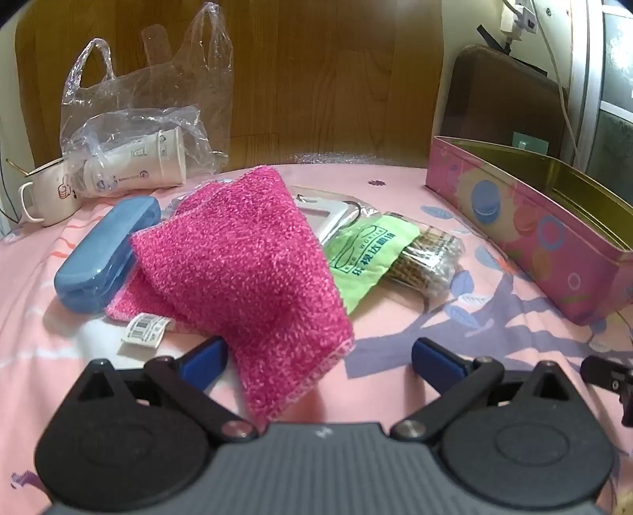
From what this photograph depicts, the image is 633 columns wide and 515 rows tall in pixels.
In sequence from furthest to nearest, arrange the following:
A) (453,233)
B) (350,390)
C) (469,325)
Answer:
(453,233) > (469,325) > (350,390)

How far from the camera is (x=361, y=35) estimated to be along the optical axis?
332 mm

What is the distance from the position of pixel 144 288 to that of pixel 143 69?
1.211ft

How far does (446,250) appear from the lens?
19.4 cm

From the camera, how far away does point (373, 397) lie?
0.130 meters

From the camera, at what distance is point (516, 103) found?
40.6cm

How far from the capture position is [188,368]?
3.81 inches

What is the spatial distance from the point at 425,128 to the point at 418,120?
2.1 cm

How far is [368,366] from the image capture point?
5.71 inches

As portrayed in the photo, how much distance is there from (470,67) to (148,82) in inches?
20.51

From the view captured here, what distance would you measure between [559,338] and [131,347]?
0.278 metres

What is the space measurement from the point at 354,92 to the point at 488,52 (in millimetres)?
271

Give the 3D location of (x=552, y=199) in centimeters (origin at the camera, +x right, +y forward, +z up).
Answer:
(41.4, 40.1, 13.2)

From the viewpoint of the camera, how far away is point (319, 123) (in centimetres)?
42.1

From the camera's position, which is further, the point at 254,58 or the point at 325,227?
the point at 254,58

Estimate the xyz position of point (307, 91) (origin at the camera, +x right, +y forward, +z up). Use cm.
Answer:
(-2.5, 38.5, 27.1)

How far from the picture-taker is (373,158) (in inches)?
18.51

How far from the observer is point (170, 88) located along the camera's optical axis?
0.331m

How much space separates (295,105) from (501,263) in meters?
0.359

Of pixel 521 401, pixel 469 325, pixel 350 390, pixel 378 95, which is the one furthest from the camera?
pixel 378 95

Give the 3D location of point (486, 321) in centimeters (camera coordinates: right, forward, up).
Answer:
(10.7, 17.0, -3.2)

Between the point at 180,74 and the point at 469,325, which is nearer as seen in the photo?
the point at 469,325

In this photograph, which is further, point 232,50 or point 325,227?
point 232,50
